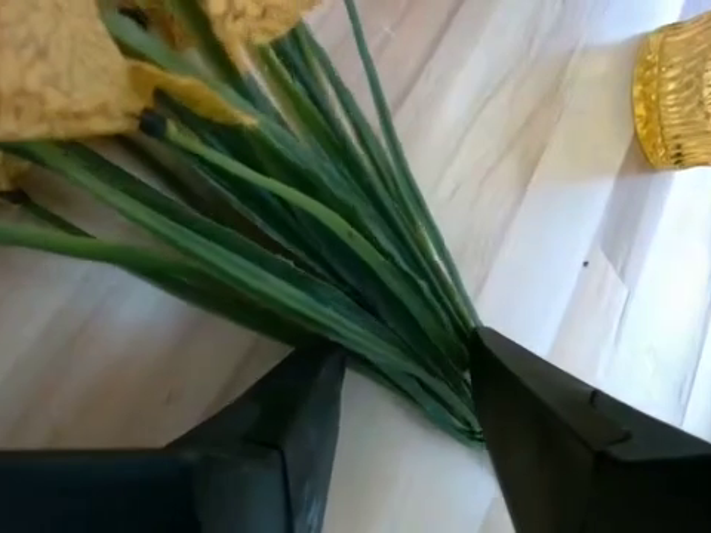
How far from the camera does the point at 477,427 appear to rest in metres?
0.13

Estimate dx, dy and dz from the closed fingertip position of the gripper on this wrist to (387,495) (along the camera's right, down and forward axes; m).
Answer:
(-0.004, 0.037, 0.006)

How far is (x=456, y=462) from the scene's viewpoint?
0.423 ft

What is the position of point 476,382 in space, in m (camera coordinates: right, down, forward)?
(0.024, 0.023, 0.096)

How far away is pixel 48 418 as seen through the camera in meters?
0.07

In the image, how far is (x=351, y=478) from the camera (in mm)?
109

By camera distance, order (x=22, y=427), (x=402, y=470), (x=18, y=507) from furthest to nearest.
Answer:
1. (x=402, y=470)
2. (x=22, y=427)
3. (x=18, y=507)

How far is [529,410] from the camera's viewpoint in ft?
0.24

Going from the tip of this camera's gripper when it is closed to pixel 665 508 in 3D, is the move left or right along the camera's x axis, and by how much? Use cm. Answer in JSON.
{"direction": "right", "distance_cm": 1.9}

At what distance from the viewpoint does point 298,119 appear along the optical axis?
10.0 cm

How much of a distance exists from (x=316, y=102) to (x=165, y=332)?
0.06 meters

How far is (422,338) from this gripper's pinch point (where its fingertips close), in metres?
0.005

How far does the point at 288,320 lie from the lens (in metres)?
0.10

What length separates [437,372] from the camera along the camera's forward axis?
0.11m

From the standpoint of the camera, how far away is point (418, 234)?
0.12 metres

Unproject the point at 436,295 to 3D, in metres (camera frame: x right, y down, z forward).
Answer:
(0.019, 0.007, 0.115)

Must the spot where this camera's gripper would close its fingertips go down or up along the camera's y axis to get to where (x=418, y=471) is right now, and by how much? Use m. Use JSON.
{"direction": "down", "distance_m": 0.033}

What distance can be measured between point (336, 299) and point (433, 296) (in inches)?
1.02

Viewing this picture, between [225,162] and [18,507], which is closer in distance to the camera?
[18,507]

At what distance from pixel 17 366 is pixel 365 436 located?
0.07 m

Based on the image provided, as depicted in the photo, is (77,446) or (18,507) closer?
(18,507)

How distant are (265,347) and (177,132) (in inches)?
1.70

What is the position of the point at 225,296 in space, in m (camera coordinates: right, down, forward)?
(-0.024, 0.006, 0.090)

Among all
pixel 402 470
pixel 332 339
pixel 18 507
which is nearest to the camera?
pixel 18 507

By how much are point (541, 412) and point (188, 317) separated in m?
0.06

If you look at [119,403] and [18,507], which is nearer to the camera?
[18,507]
